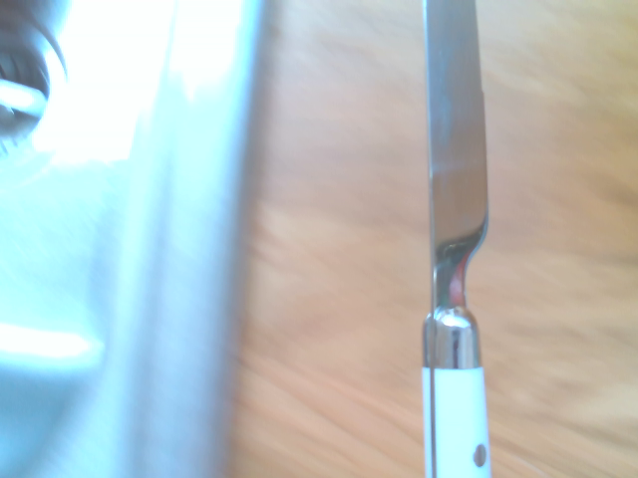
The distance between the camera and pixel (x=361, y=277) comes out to 207 mm.
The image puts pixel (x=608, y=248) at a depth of 204 mm.
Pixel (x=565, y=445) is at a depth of 202 mm.
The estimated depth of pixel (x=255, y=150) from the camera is 210 mm.
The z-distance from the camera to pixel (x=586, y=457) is 202 mm.
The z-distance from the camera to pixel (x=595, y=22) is 207 mm.
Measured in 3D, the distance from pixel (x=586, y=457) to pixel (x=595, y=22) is 146 mm.
